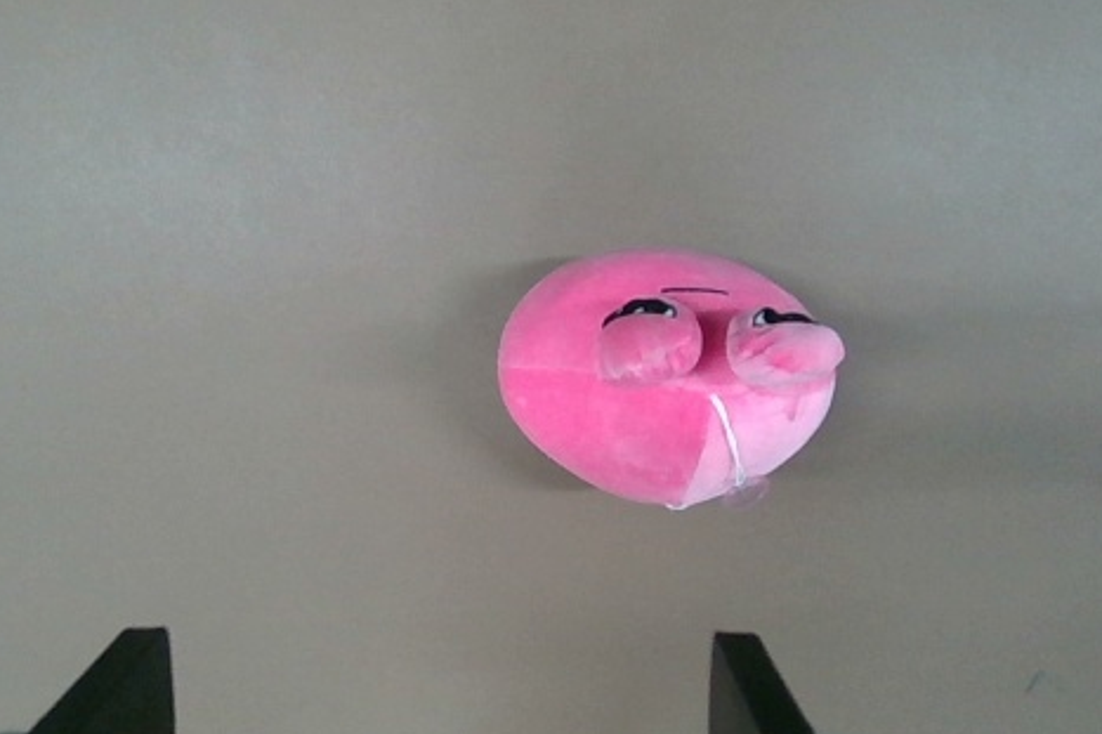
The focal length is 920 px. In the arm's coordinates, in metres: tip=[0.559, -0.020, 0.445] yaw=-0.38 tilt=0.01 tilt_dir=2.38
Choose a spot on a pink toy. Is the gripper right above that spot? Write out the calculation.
Pink toy: pixel (666, 371)
Spot straight below the gripper: (492, 379)
Error right in the image ~ 0.085 m
Error up in the image ~ 0.024 m
Image right, in the arm's axes = (cos(yaw), sin(yaw)) = (cos(-0.38), sin(-0.38)) = (0.929, -0.371)
Image up, in the arm's axes = (-sin(yaw), cos(yaw)) = (0.371, 0.929)
Move = error right * image right + error up * image up = 0.085 * (0.929, -0.371) + 0.024 * (0.371, 0.929) = (0.088, -0.009) m
Target = tip + move = (0.559, -0.020) + (0.088, -0.009) = (0.647, -0.029) m
Distance to move = sqrt(0.088**2 + (-0.009)**2) = 0.088 m
Lined up (within 0.02 m)? 0.088 >= 0.02, so no
